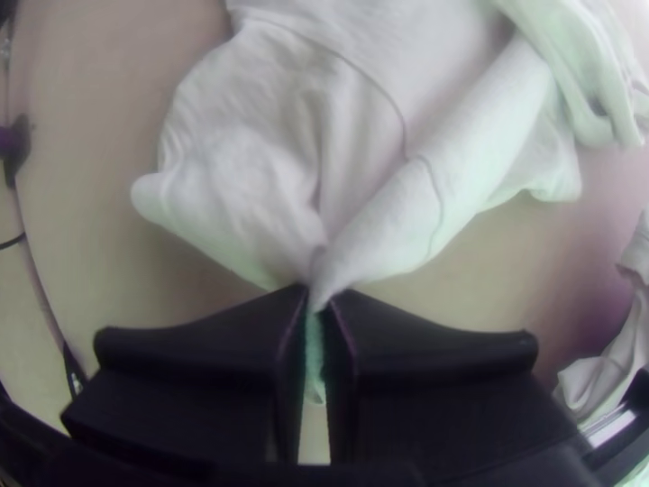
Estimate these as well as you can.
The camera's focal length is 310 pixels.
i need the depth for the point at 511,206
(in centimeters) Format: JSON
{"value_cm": 15.0}

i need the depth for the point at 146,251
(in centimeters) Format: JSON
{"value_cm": 16.0}

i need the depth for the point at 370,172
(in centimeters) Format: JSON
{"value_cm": 13.1}

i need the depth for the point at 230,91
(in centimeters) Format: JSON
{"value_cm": 13.9}

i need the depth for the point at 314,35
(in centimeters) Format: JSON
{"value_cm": 13.2}

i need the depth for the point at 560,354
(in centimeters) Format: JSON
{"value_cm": 15.6}

